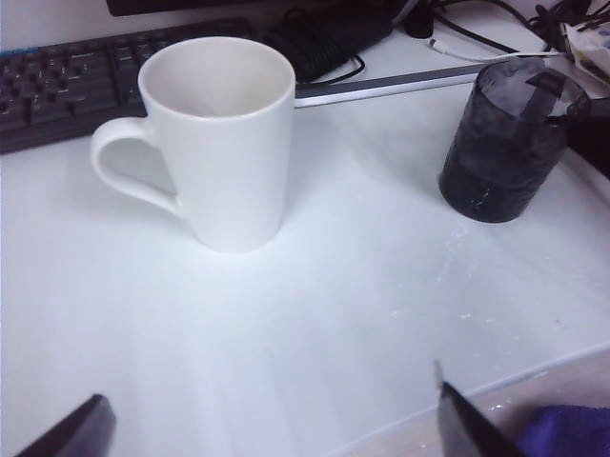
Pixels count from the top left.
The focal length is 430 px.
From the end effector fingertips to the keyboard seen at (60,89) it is 39.8 centimeters.
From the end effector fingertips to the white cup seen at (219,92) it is 23.8 centimeters.
